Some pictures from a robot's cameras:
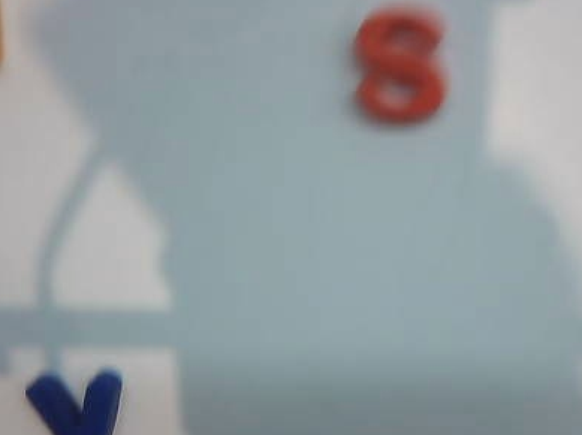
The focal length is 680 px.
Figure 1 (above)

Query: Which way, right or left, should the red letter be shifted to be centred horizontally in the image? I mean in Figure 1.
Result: Left.
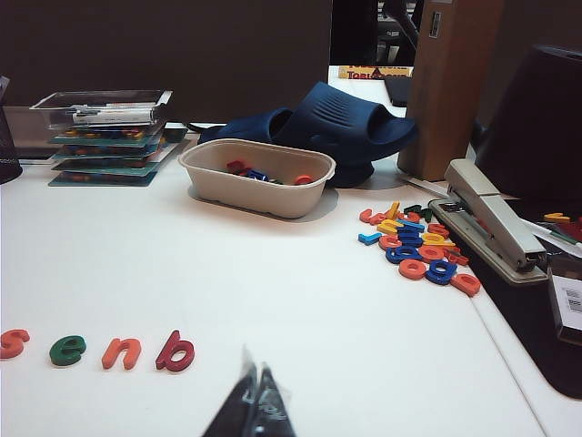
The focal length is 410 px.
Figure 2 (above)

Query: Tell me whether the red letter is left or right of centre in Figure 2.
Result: Left.
